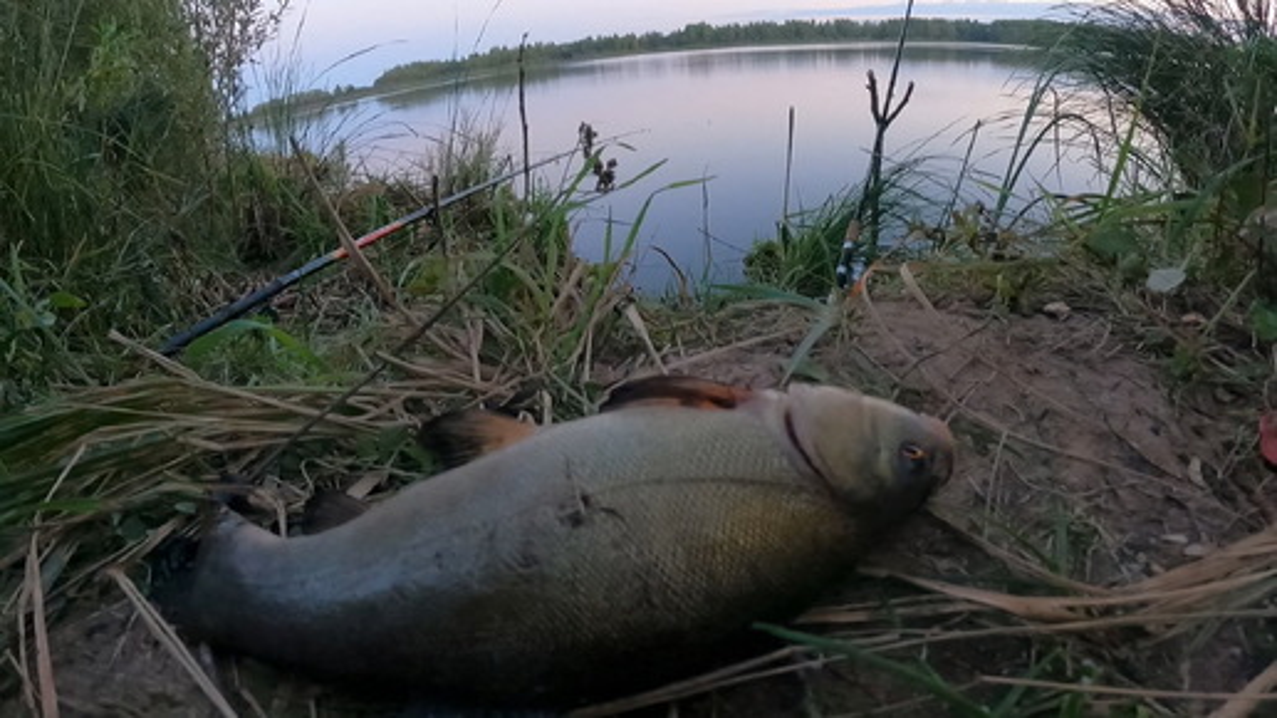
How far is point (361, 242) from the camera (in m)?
0.62
